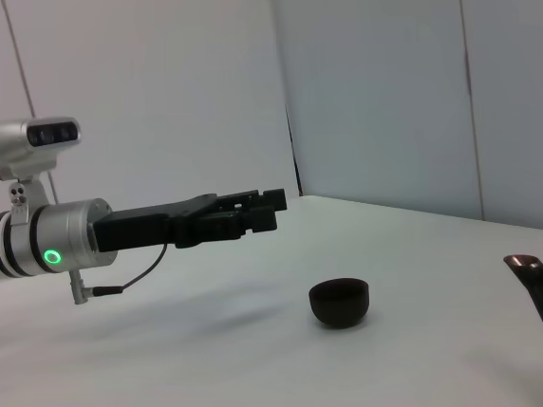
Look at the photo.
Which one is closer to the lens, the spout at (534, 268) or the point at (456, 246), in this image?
Pretty sure it's the spout at (534, 268).
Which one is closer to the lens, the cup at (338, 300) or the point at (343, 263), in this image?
Pretty sure it's the cup at (338, 300).
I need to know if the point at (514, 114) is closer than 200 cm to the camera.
yes
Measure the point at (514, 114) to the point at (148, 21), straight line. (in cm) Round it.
Best guess: 53 cm.
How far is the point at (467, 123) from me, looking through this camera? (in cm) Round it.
Looks like 70 cm.
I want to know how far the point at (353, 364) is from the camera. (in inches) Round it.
The point at (353, 364) sits about 16 in away.
